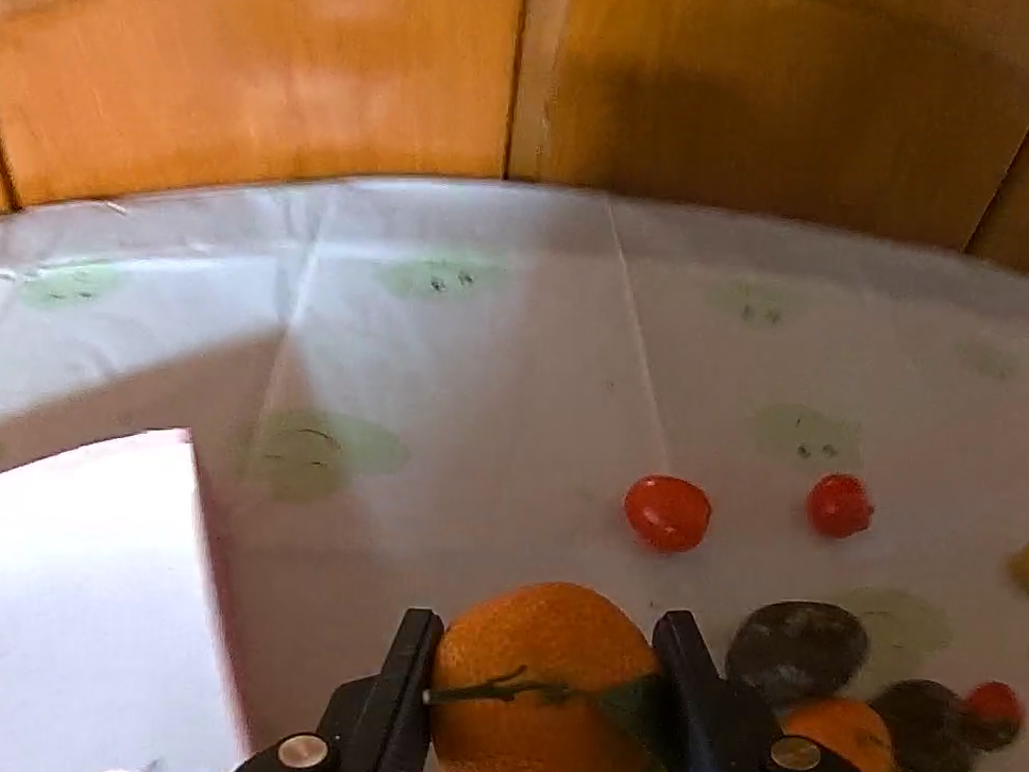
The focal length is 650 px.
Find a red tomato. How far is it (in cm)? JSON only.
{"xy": [665, 512], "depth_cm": 22.1}
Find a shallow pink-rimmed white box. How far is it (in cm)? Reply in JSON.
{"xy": [21, 636], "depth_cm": 16.4}
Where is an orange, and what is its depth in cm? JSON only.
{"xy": [536, 756], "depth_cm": 9.0}
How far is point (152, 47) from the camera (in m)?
0.279
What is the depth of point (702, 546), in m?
0.236
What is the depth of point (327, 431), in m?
0.241
